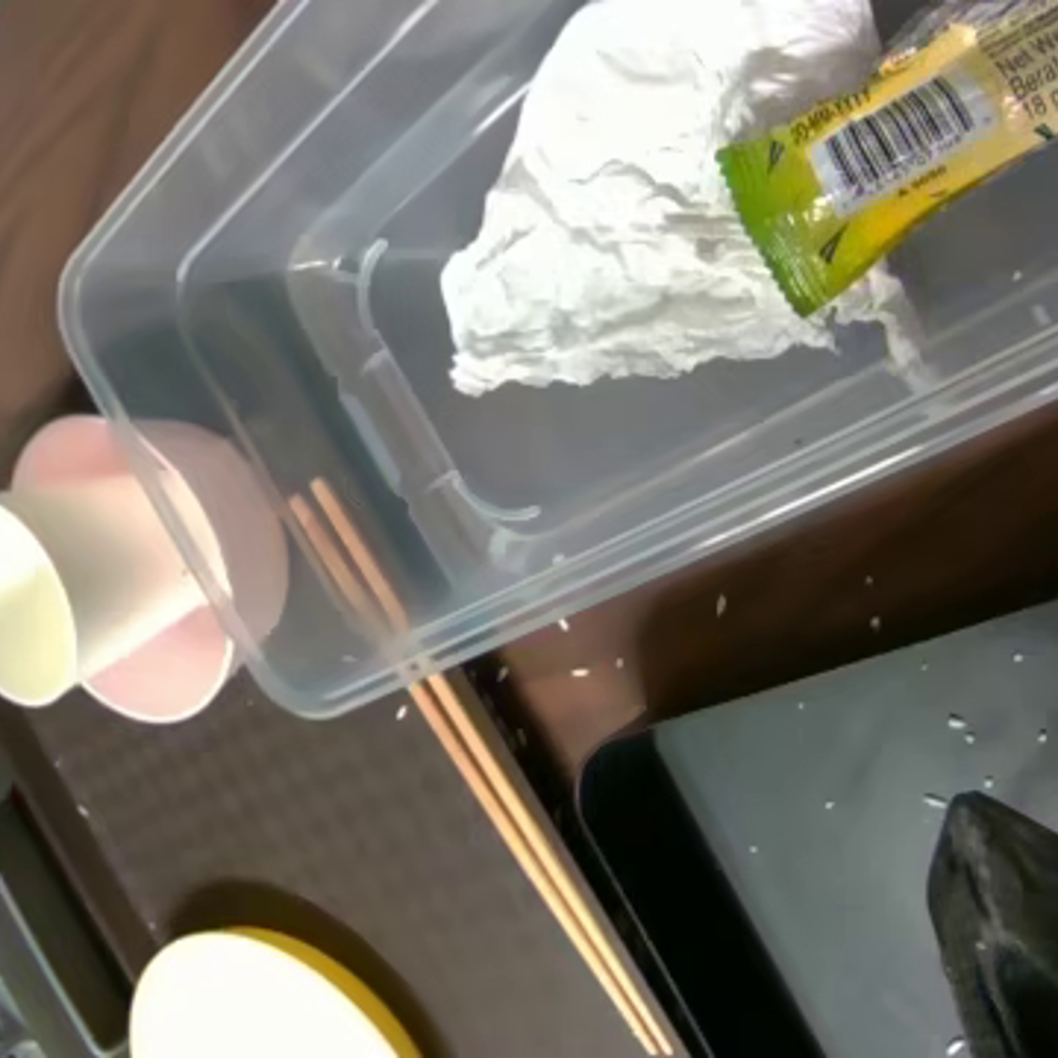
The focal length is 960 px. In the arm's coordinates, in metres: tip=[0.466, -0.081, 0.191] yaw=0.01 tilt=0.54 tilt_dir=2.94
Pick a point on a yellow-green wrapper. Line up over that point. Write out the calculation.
Yellow-green wrapper: at (959, 104)
Spot straight below the gripper: (817, 463)
Error right in the picture ≈ 0.024 m
Error up in the picture ≈ 0.083 m
Picture right, in the arm's axes = (cos(yaw), sin(yaw)) = (cos(0.01), sin(0.01)) = (1.000, 0.010)
Picture up, in the arm's axes = (-sin(yaw), cos(yaw)) = (-0.010, 1.000)
Move = error right × picture right + error up × picture up = 0.024 × (1.000, 0.010) + 0.083 × (-0.010, 1.000) = (0.023, 0.083) m
New position = tip + move = (0.466, -0.081) + (0.023, 0.083) = (0.489, 0.002) m
Distance to move = √(0.023² + 0.083²) = 0.086 m
Already lined up (within 0.02 m)? 0.086 ≥ 0.02, so no
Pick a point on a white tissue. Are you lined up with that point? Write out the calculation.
White tissue: at (650, 207)
Spot straight below the gripper: (817, 463)
Error right in the picture ≈ -0.044 m
Error up in the picture ≈ 0.063 m
Picture right, in the arm's axes = (cos(yaw), sin(yaw)) = (cos(0.01), sin(0.01)) = (1.000, 0.010)
Picture up, in the arm's axes = (-sin(yaw), cos(yaw)) = (-0.010, 1.000)
Move = error right × picture right + error up × picture up = -0.044 × (1.000, 0.010) + 0.063 × (-0.010, 1.000) = (-0.045, 0.063) m
New position = tip + move = (0.466, -0.081) + (-0.045, 0.063) = (0.421, -0.018) m
Distance to move = √((-0.045)² + 0.063²) = 0.077 m
Lined up (within 0.02 m)? 0.077 ≥ 0.02, so no
